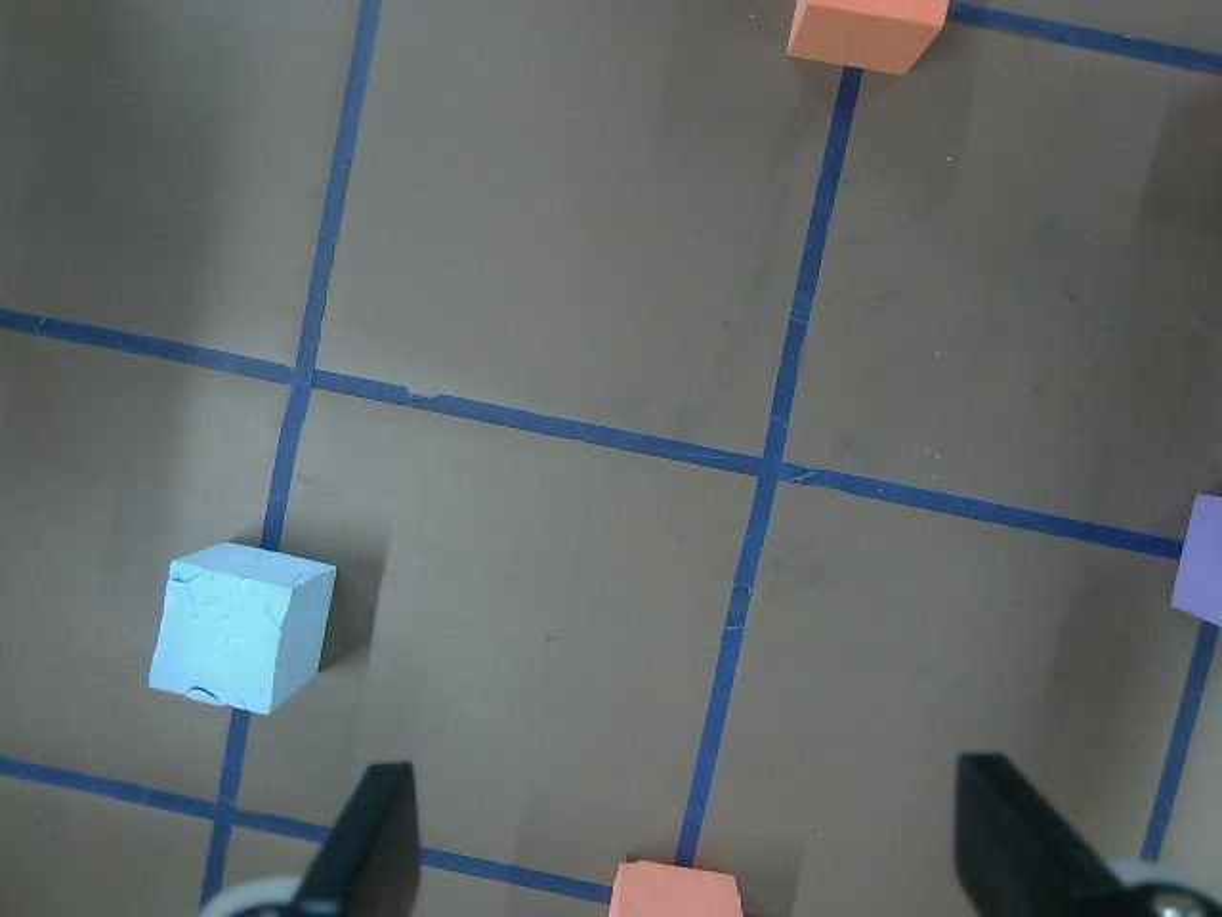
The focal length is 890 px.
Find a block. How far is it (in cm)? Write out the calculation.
Location: (243, 616)
Opposite edges: (163, 612), (320, 643)
Apparent span = sqrt((320 - 163)**2 + (643 - 612)**2) = 160 px
True span ~ 7.6 cm
Depth = focal length * true span / apparent span = 890 * 7.6 / 160 = 42.3 cm
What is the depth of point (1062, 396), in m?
0.446
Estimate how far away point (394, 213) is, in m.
0.451
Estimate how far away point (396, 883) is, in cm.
13.2
